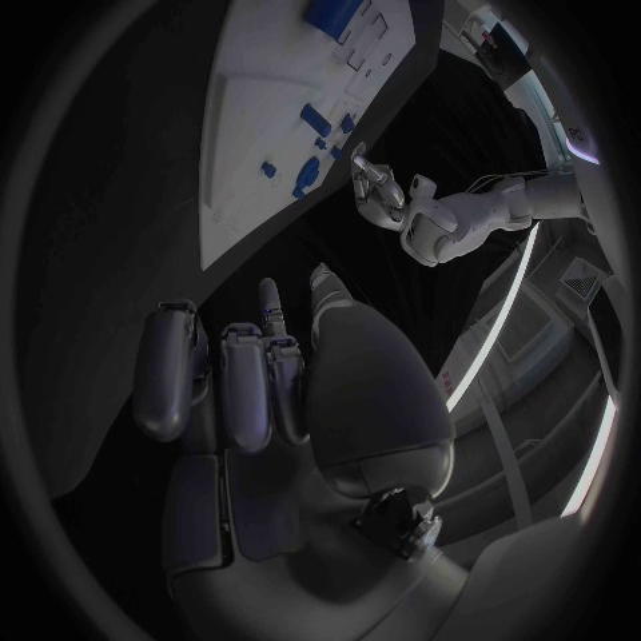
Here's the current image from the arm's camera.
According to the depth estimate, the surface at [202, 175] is 0.131 m from the camera.
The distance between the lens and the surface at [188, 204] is 0.146 m.
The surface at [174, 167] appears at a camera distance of 0.103 m.
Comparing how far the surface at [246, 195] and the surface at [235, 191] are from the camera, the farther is the surface at [246, 195].
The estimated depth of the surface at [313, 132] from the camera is 0.228 m.
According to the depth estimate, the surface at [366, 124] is 0.369 m from the camera.
